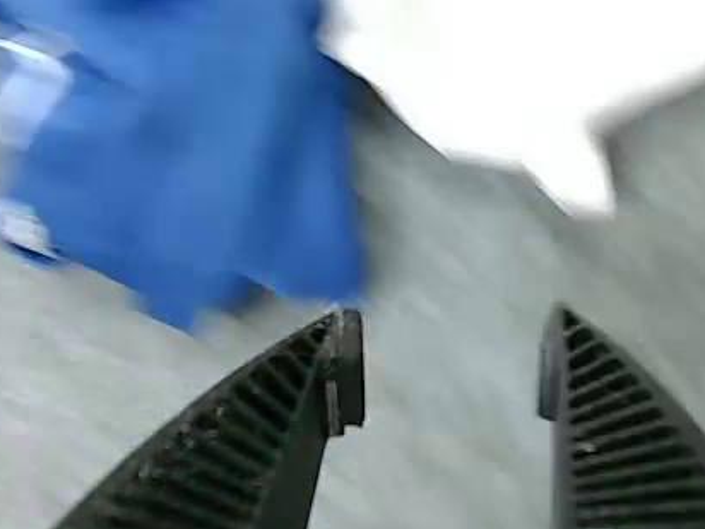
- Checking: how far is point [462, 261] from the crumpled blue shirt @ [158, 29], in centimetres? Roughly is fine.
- 12 centimeters
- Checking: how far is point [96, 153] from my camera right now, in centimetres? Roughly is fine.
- 24 centimeters
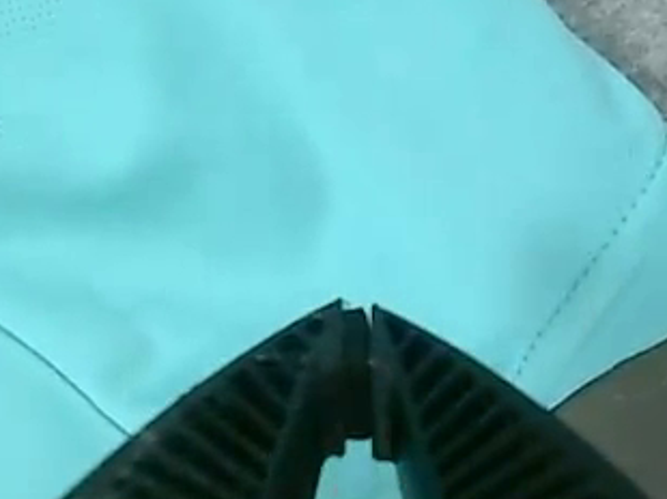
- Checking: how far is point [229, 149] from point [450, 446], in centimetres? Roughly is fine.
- 10 centimeters
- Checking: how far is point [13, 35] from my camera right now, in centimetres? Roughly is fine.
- 18 centimeters
